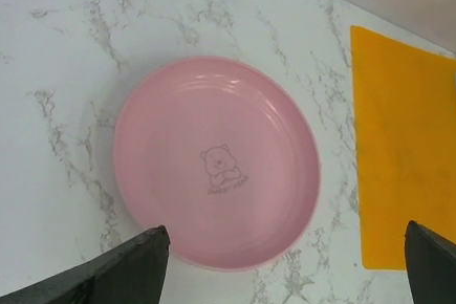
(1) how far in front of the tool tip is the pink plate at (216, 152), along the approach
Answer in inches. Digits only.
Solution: 7.6
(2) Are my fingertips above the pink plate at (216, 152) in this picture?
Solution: no
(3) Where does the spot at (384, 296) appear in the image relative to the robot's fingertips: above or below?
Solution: below
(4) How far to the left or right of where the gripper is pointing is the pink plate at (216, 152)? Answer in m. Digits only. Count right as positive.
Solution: -0.067
